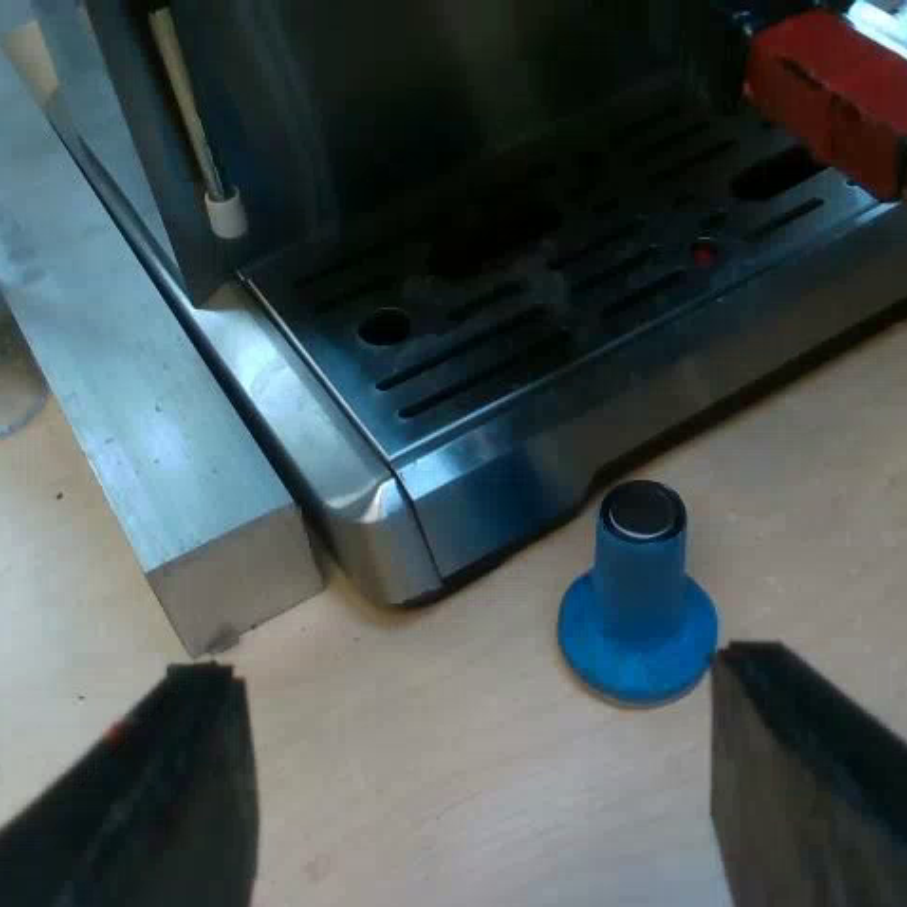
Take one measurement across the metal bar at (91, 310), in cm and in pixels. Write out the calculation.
Actual size ≈ 5.0 cm
Edge pixels: (29, 344), (150, 280)
Size in the image = √((150 - 29)² + (344 - 280)²) = 137 px
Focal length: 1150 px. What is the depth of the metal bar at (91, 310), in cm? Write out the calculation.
Distance from the camera = focal length · actual size / size in the image = 1150 · 5.0 / 137 = 42.0 cm
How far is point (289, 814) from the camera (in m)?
0.351
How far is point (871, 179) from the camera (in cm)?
22.6
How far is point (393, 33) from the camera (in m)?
0.393
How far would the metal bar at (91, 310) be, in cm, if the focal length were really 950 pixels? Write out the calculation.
Distance from the camera = focal length · actual size / size in the image = 950 · 5.0 / 137 = 34.7 cm
